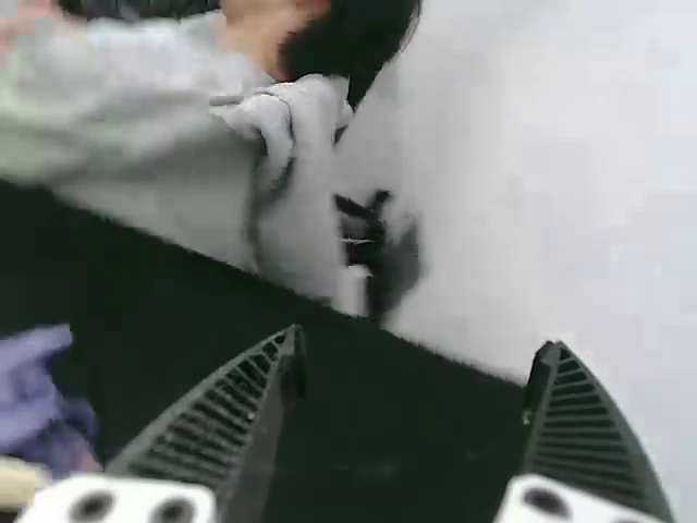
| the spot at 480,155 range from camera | 101 centimeters |
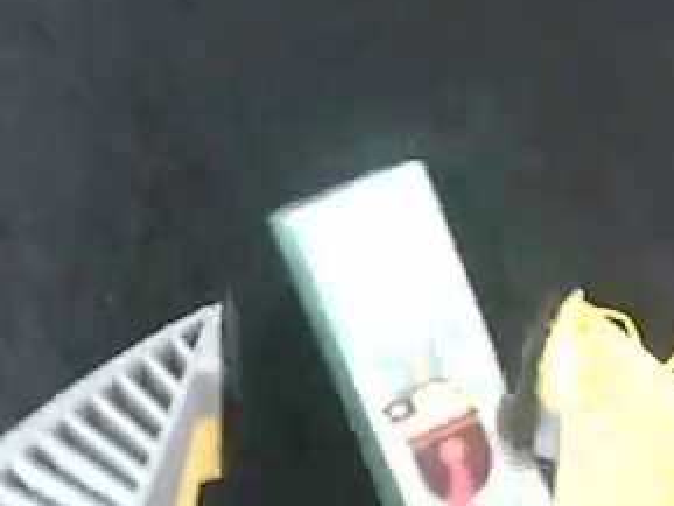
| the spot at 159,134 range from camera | 13 centimeters |
